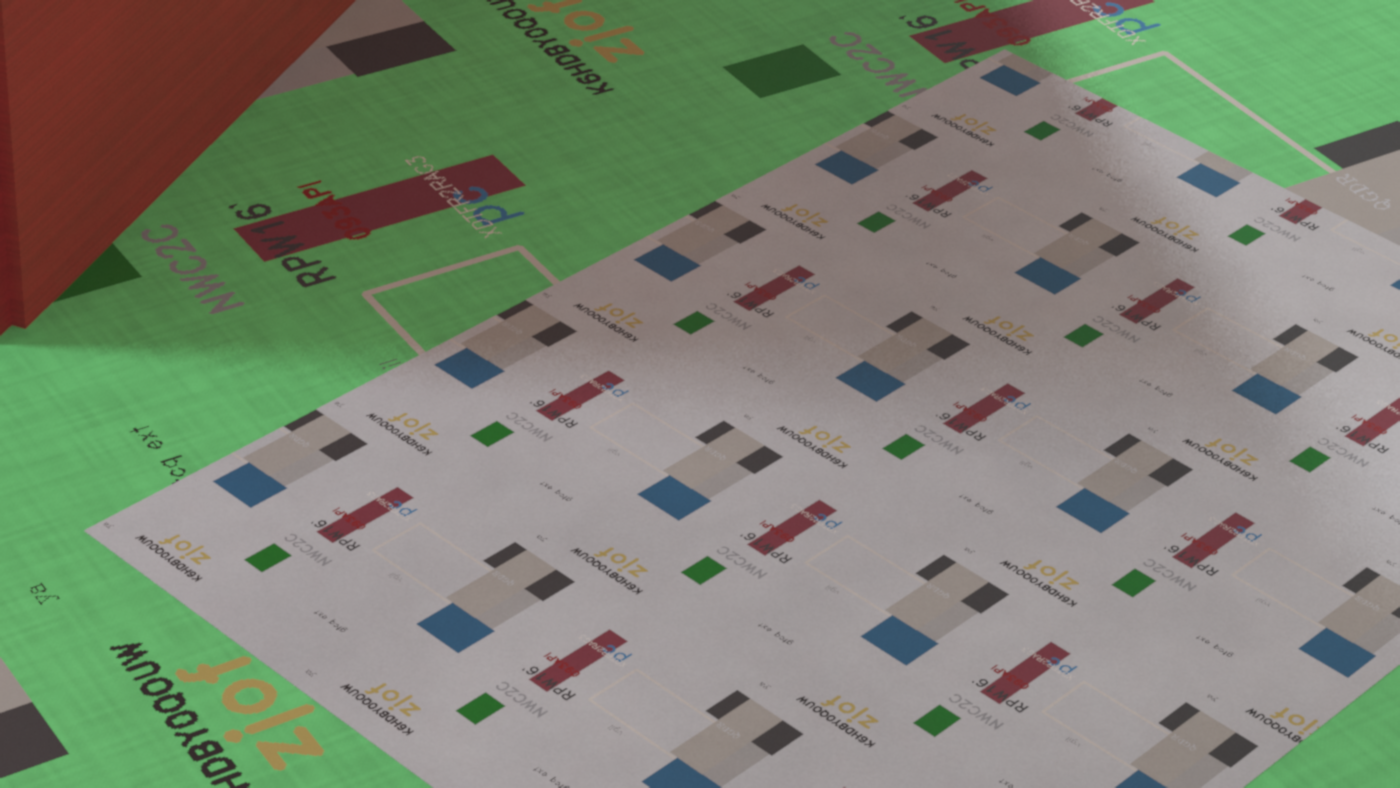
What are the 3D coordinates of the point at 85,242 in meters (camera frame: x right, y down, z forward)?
(-0.139, -0.034, 0.761)

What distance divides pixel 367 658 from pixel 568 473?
0.073 m

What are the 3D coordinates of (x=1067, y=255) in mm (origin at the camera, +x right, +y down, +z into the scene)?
(86, -33, 792)

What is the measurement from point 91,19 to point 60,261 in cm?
5.6

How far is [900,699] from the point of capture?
0.660 metres

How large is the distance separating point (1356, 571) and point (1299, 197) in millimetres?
145

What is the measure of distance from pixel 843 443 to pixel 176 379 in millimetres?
146

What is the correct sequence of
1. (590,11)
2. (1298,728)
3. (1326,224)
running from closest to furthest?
1. (1298,728)
2. (1326,224)
3. (590,11)

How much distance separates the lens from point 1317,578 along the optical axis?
0.699 metres

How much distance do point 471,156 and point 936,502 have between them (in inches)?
6.55

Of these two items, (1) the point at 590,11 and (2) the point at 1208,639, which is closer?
(2) the point at 1208,639

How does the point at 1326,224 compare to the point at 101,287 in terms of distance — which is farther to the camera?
the point at 1326,224

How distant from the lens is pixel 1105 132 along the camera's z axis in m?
0.838

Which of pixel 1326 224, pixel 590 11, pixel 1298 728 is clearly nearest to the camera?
pixel 1298 728

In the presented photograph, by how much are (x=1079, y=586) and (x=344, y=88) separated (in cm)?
24.8

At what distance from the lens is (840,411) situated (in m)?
0.737

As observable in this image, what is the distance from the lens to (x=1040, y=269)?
2.581ft

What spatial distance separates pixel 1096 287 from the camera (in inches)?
30.79

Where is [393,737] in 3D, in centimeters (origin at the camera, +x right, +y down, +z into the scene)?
(-5.8, 6.6, 64.3)

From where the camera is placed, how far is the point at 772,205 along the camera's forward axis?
803 mm

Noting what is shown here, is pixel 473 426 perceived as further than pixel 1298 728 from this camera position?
Yes

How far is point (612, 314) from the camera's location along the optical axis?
29.99 inches

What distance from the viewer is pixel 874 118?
838 millimetres
